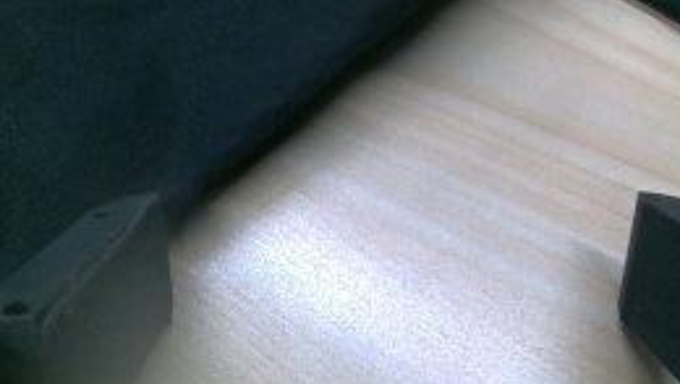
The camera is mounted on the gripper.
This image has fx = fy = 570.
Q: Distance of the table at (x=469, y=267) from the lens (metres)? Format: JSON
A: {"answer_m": 0.139}
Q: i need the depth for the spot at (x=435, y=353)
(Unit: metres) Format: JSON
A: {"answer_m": 0.130}
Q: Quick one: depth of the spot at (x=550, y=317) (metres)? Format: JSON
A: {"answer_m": 0.133}
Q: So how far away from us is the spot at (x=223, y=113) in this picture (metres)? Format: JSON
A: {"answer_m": 0.142}
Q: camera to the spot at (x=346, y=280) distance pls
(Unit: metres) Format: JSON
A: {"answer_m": 0.138}
